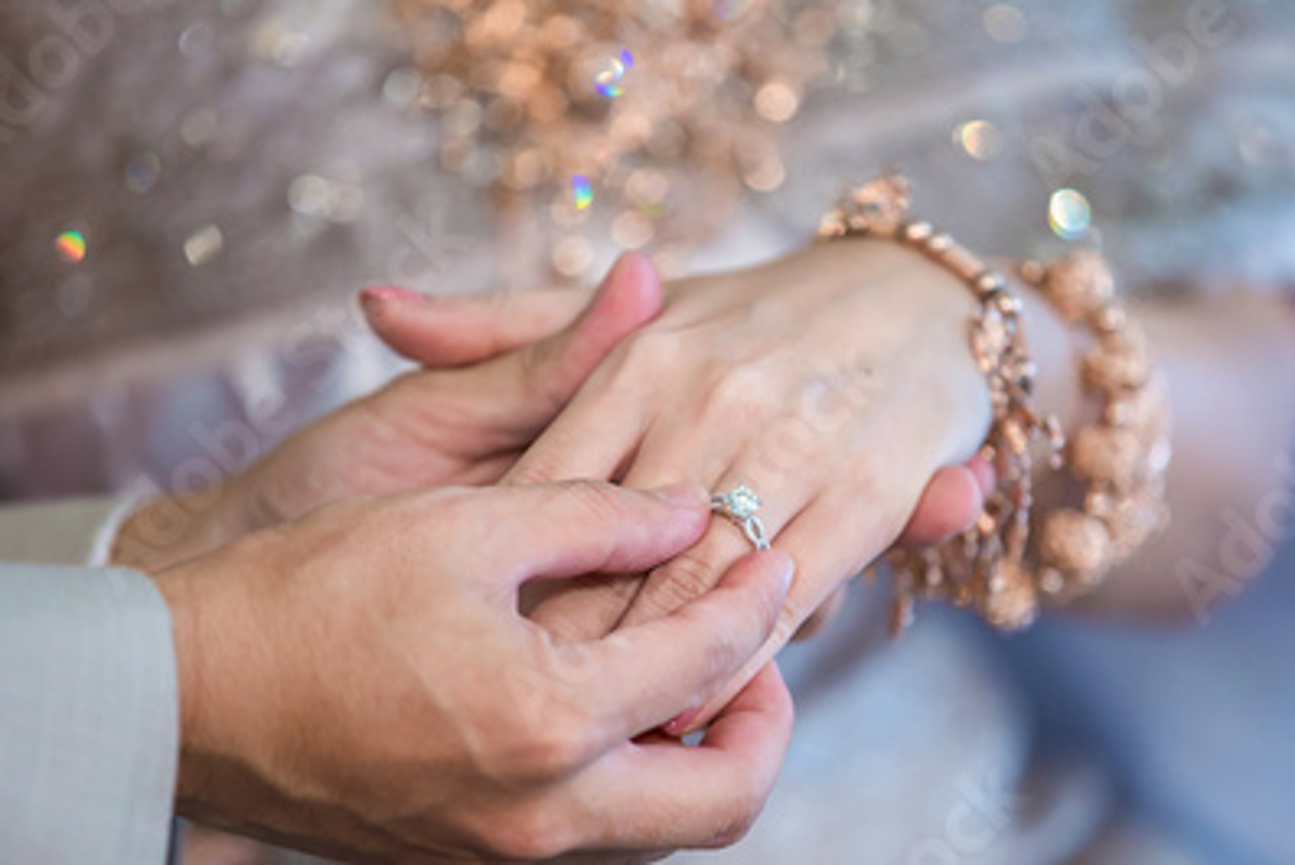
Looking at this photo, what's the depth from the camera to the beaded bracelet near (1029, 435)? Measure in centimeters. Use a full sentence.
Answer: The beaded bracelet near (1029, 435) appears at a camera distance of 36.7 cm.
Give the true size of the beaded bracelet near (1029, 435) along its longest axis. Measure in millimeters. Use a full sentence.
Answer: Measured along its longest side, the beaded bracelet near (1029, 435) is about 70 mm.
